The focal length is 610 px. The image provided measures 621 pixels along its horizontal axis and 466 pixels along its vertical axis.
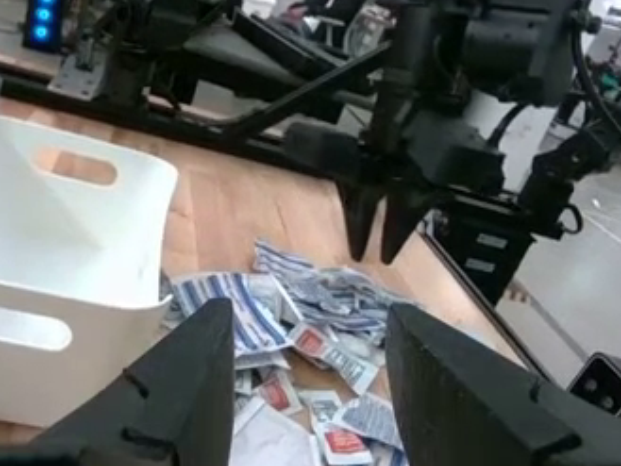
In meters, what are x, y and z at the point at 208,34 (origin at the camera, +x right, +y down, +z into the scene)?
(-0.208, -0.401, 1.217)

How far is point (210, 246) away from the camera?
54.7 cm

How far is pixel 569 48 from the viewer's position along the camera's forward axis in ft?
1.354

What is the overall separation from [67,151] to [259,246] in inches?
7.59

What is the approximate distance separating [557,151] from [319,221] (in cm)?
44.1

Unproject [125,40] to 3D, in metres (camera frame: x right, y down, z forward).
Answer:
(-0.212, -0.220, 0.678)

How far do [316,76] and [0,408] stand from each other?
3.006 feet

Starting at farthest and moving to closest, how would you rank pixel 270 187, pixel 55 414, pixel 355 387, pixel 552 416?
pixel 270 187 → pixel 355 387 → pixel 55 414 → pixel 552 416

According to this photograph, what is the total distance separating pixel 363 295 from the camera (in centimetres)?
52.9

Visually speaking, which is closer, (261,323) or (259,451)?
(259,451)

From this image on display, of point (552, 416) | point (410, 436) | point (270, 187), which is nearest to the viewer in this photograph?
point (552, 416)

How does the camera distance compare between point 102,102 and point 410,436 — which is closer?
point 410,436

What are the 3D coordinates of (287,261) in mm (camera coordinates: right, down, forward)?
(-22, 25, 556)

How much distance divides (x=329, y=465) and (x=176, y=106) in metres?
0.601

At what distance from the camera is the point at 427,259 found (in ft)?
2.283

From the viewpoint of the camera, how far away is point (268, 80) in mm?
1095

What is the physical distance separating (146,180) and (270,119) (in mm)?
416

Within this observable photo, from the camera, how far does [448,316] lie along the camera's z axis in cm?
58.1

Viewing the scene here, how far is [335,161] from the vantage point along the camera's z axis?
0.455m

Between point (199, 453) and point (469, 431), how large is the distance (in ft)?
0.108

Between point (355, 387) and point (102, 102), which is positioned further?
point (102, 102)

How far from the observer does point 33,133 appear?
1.371 ft

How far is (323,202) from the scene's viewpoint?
75.3 cm
